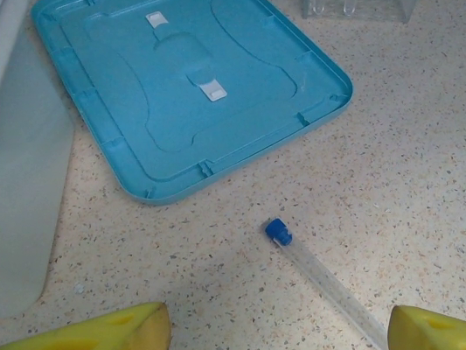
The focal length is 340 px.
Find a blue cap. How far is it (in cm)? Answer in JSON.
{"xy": [276, 229], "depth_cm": 26.9}
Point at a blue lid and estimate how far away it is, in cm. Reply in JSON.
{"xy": [189, 82], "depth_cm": 35.4}
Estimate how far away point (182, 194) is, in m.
0.282
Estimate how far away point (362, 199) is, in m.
0.298
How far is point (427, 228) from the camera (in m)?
0.286
